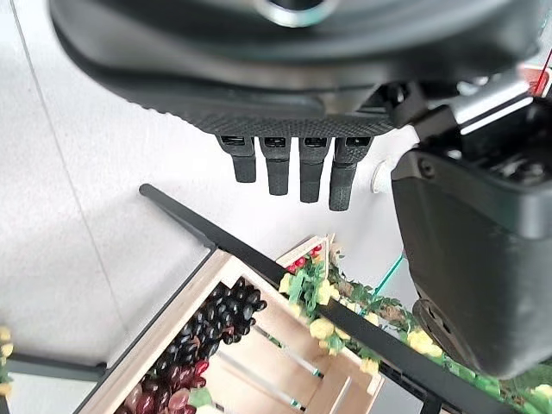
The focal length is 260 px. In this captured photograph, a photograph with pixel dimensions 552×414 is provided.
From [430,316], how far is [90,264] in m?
0.705

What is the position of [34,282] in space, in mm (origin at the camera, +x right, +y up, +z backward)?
(-506, -135, -518)

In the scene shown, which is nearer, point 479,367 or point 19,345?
point 479,367

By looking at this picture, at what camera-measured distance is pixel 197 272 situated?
1.402 ft

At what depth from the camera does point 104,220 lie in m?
0.576

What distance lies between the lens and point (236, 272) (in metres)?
0.354

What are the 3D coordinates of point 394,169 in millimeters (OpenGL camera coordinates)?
(28, 12, -71)

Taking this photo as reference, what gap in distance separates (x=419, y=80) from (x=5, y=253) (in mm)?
689

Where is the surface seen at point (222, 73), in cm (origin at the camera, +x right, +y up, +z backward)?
(-1.3, 2.7, -5.1)

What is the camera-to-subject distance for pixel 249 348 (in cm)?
46.1

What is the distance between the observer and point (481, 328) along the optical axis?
6.3cm

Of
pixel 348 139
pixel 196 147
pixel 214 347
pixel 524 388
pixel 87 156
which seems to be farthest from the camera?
pixel 196 147

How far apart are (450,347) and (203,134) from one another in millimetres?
699

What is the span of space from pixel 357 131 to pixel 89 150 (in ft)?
1.973

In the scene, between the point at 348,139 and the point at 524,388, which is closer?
the point at 348,139

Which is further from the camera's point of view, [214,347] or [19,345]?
[19,345]

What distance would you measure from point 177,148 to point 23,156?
0.271m

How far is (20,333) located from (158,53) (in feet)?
2.487

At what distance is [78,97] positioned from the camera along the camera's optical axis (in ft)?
1.538

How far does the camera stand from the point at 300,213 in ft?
3.752

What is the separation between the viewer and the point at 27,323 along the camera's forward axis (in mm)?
529

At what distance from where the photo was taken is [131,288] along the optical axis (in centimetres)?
67.6

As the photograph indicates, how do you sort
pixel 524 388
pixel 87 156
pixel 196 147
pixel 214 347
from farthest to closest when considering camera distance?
pixel 196 147 > pixel 87 156 > pixel 214 347 > pixel 524 388
